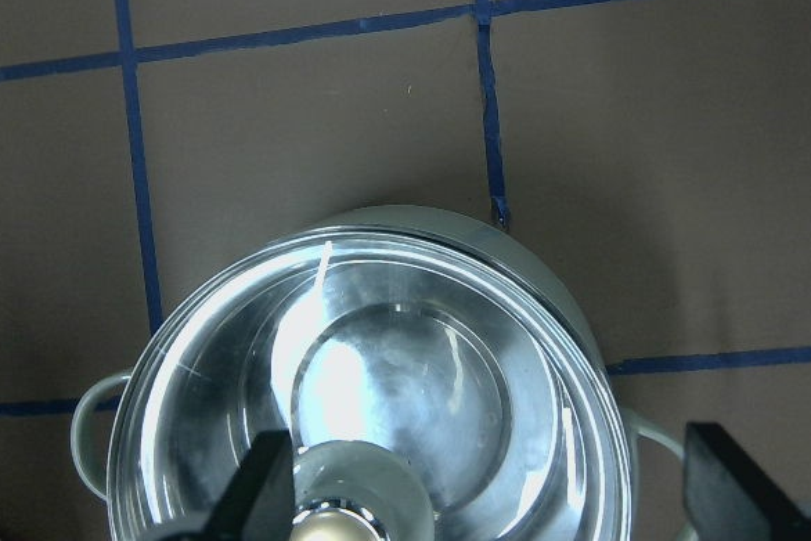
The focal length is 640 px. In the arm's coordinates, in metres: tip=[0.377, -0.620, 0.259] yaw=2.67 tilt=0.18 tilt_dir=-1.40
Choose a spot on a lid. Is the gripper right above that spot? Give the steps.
Lid: pixel (375, 336)
Spot straight below the gripper: (498, 319)
Gap right in the image ≈ -0.074 m
Gap up in the image ≈ -0.011 m
Image right, in the arm's axes = (cos(yaw), sin(yaw)) = (cos(2.67), sin(2.67)) = (-0.891, 0.454)
Image up, in the arm's axes = (-sin(yaw), cos(yaw)) = (-0.454, -0.891)
Move = gap right × image right + gap up × image up = -0.074 × (-0.891, 0.454) + (-0.011) × (-0.454, -0.891) = (0.071, -0.024) m
Goal = tip + move = (0.377, -0.620) + (0.071, -0.024) = (0.448, -0.644) m
Distance to move = √(0.071² + (-0.024)²) = 0.075 m
Lined up (within 0.02 m)? 0.075 ≥ 0.02, so no
